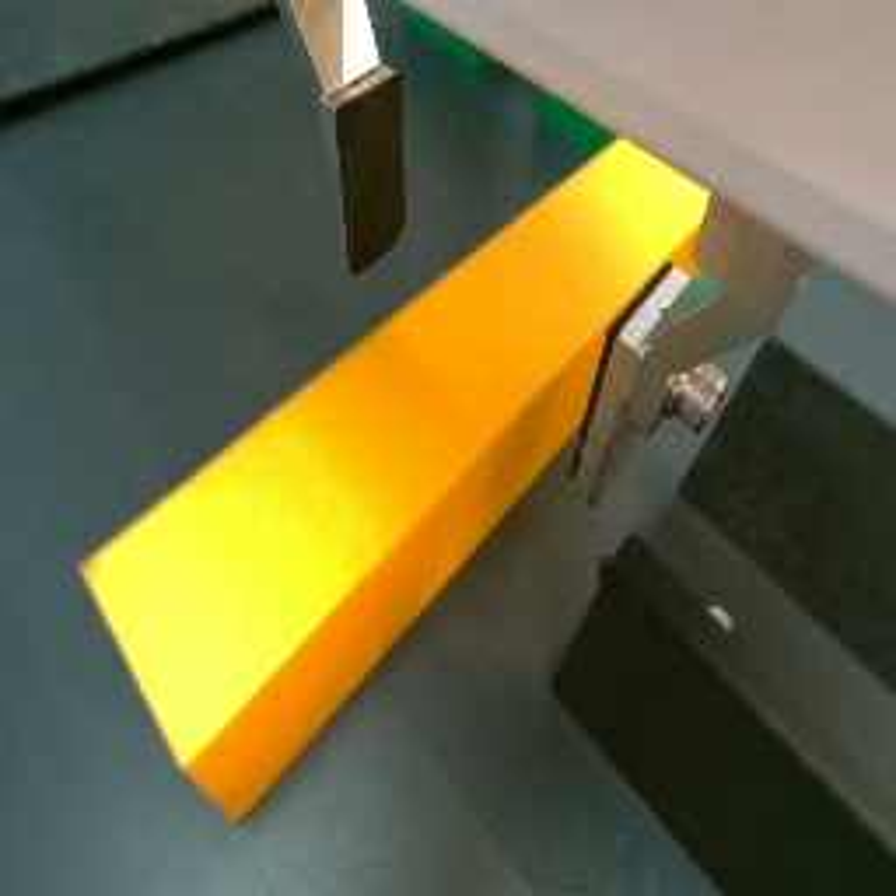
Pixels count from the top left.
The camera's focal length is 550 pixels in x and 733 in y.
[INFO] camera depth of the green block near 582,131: 9.8 inches
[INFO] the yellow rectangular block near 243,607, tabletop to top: 1.5 inches
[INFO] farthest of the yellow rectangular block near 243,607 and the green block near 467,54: the green block
